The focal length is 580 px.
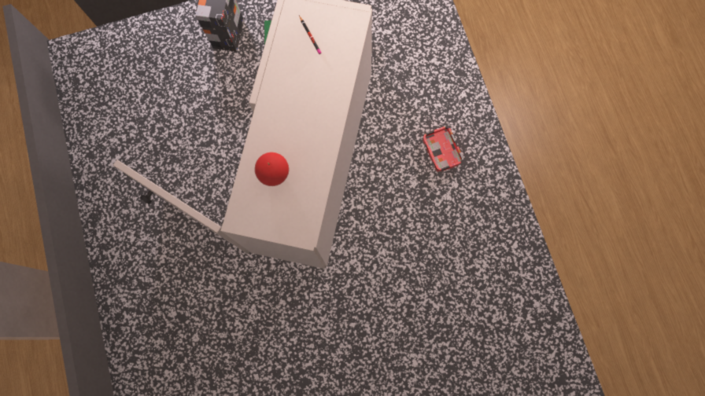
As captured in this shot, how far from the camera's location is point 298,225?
3.647 feet

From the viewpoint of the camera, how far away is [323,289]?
54.39 inches

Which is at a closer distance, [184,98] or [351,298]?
[351,298]

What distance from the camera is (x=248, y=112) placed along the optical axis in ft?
4.896

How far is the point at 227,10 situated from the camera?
1406 mm

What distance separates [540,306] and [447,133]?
47.5cm

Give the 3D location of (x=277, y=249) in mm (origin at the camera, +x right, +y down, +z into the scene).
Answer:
(-157, 108, 1210)

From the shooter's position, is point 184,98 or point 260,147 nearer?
point 260,147

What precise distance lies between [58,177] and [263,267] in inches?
21.03

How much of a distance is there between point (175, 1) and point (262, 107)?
1.152m

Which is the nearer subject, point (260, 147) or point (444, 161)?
point (260, 147)

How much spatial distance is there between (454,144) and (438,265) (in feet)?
1.006

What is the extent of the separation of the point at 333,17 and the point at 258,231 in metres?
0.476

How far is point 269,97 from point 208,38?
0.418 m

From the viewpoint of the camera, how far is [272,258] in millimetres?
1402

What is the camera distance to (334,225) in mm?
1380

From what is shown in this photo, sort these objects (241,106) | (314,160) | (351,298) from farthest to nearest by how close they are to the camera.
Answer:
(241,106) > (351,298) > (314,160)

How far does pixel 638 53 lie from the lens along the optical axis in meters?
2.409

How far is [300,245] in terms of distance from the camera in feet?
3.616

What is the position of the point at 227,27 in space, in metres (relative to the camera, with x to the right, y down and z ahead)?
(-0.307, -0.419, 1.426)

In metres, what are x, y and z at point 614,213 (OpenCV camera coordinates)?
(1.018, 0.060, 2.254)

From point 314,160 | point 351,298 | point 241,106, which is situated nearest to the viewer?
point 314,160

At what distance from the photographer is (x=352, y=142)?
4.597 feet
